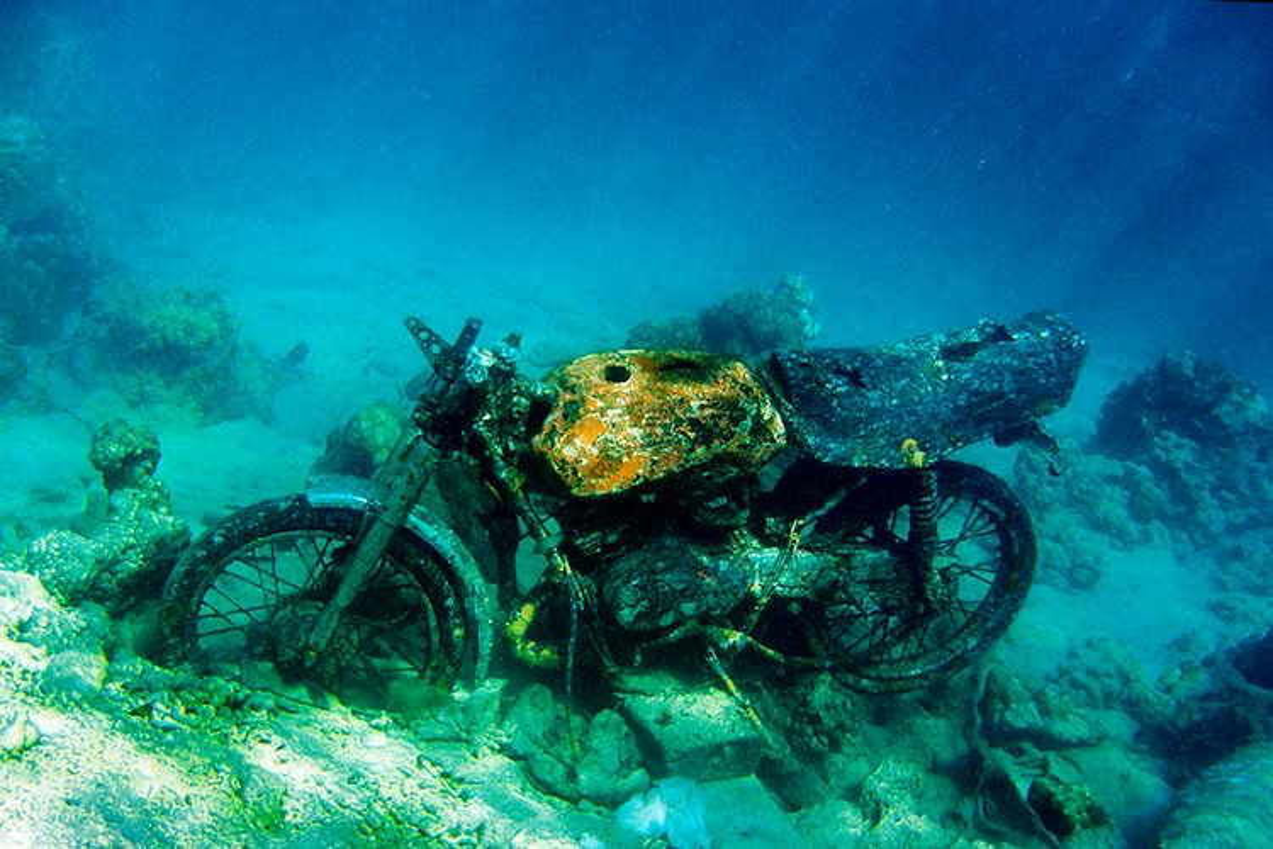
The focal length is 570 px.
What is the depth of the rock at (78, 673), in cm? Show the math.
Edges: (41, 675), (106, 675)
Actual span ≈ 27.9 cm
Span in the image = 106 - 41 = 65 px
Distance = focal length × actual span / span in the image = 570 × 27.9 / 65 = 244.7 cm
